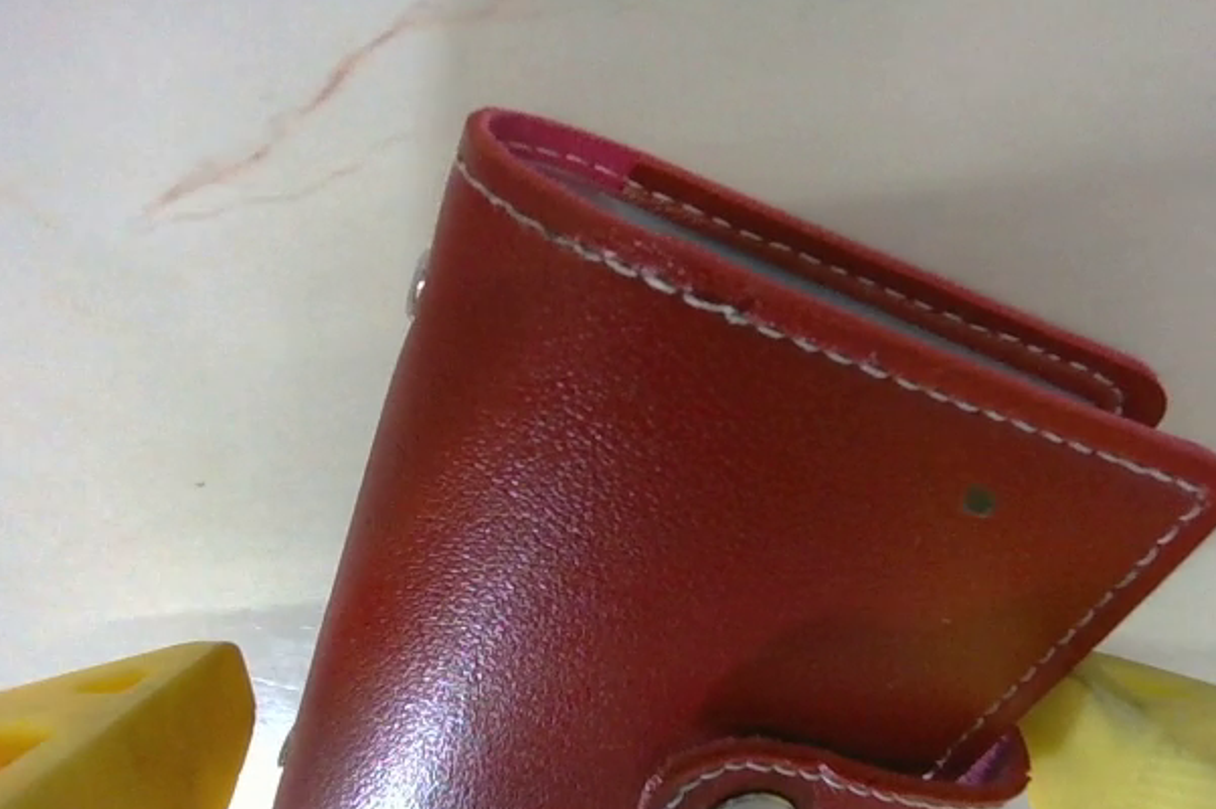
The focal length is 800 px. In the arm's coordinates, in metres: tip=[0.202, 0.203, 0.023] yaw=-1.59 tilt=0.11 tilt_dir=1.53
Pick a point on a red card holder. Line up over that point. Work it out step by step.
Red card holder: at (745, 565)
Spot straight below the gripper: (630, 686)
Error right in the image ≈ 0.010 m
Error up in the image ≈ 0.031 m
Image right, in the arm's axes = (cos(yaw), sin(yaw)) = (cos(-1.59), sin(-1.59)) = (-0.019, -1.000)
Image up, in the arm's axes = (-sin(yaw), cos(yaw)) = (1.000, -0.019)
Move = error right × image right + error up × image up = 0.010 × (-0.019, -1.000) + 0.031 × (1.000, -0.019) = (0.031, -0.011) m
Goal = tip + move = (0.202, 0.203) + (0.031, -0.011) = (0.233, 0.192) m
Length of the move = √(0.031² + (-0.011)²) = 0.033 m
Lined up already (within 0.02 m)? 0.033 ≥ 0.02, so no
